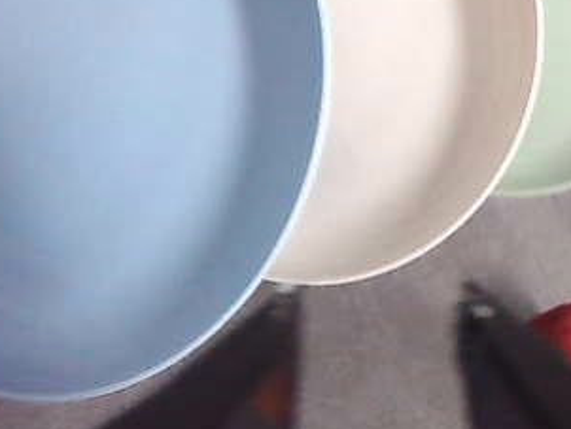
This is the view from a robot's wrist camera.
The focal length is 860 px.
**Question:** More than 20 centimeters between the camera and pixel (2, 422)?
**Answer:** Yes

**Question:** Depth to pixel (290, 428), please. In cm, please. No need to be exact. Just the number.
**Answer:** 11

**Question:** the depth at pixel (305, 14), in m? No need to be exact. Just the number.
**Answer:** 0.27

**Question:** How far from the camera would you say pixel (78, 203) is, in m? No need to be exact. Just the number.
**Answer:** 0.31

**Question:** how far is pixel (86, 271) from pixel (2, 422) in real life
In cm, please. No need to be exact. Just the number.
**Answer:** 7

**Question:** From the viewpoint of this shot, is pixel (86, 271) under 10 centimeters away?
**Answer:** No

